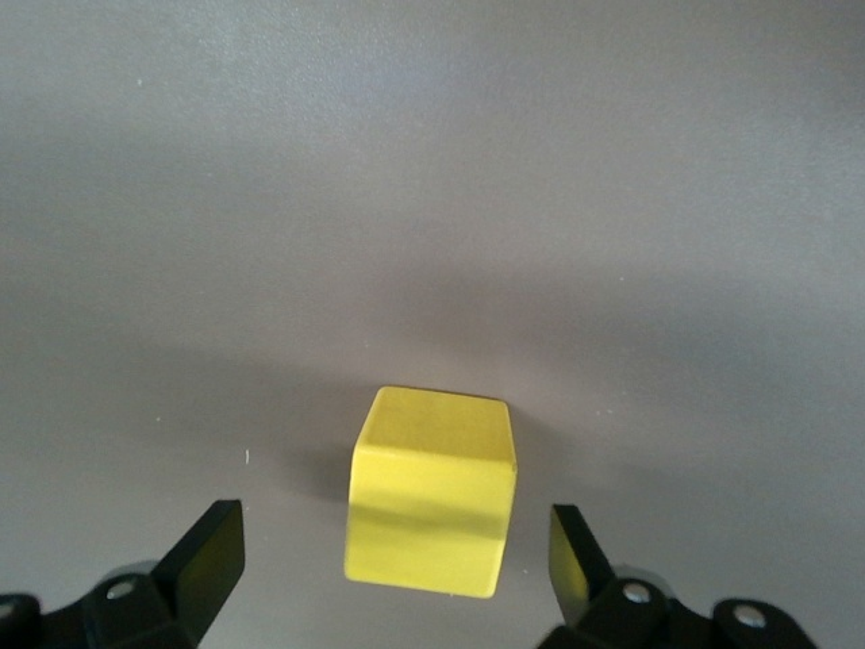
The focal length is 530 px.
true width of the block (m):
0.05
the block depth (m):
0.15
